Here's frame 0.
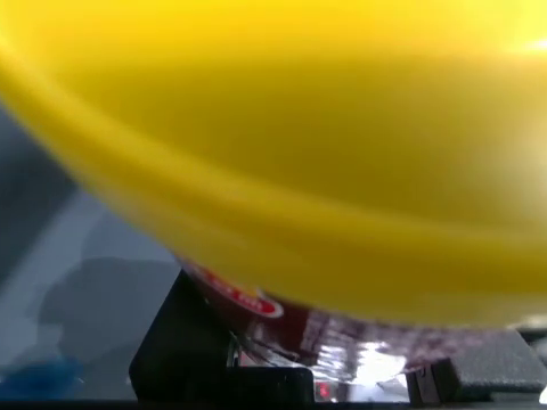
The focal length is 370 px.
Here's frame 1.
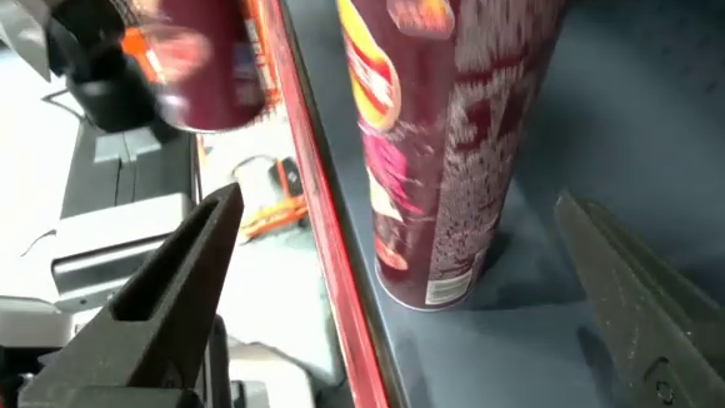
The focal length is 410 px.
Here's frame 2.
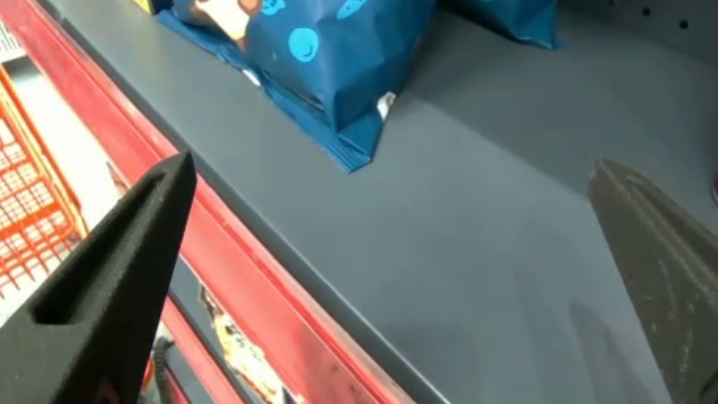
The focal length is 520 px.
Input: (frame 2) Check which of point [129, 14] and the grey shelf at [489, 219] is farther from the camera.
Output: point [129, 14]
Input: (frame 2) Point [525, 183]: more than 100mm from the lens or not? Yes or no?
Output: yes
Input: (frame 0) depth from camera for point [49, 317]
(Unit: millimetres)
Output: 243mm
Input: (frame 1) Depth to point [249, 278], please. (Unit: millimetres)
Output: 1292mm
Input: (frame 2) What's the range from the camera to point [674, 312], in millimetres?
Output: 93mm
